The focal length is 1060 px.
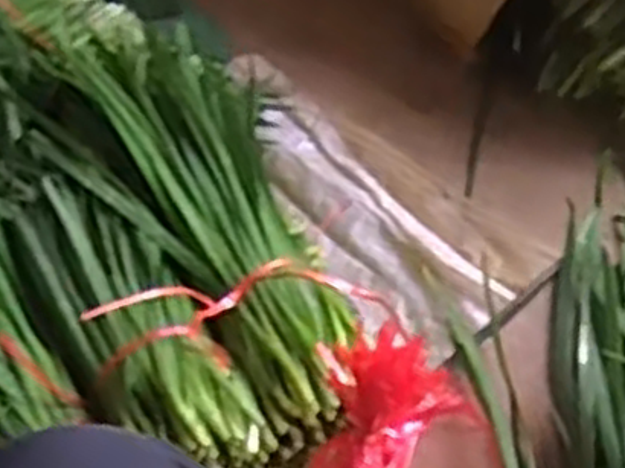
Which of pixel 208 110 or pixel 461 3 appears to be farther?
pixel 461 3

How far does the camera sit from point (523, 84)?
112.1cm

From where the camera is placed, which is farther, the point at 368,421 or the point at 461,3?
the point at 461,3

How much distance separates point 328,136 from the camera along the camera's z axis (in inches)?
42.62

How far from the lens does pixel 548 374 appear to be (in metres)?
0.667

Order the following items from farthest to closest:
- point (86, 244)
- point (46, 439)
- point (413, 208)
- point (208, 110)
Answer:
point (413, 208), point (208, 110), point (86, 244), point (46, 439)

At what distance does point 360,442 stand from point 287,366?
98 mm

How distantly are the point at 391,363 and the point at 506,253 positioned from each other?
47.3 centimetres

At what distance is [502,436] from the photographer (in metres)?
0.635

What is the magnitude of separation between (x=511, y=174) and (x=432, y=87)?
0.162 meters

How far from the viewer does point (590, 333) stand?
65.5 cm

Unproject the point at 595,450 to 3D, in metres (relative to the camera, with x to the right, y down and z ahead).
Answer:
(0.164, 0.125, 0.604)

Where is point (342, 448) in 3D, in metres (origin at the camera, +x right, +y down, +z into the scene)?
(0.018, 0.127, 0.625)

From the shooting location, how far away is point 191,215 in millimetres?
792

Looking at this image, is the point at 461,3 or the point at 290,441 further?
the point at 461,3

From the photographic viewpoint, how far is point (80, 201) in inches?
31.36

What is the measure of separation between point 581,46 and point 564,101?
6.5 centimetres

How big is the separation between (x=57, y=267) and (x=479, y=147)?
50.2 centimetres

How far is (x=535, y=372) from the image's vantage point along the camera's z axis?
67.1 cm

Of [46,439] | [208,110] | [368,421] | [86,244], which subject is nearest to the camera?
[46,439]

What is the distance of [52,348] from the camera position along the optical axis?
0.741 m

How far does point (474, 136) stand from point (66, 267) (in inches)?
19.92

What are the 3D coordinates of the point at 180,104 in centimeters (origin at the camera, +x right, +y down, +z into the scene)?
(-10.4, -10.3, 85.0)
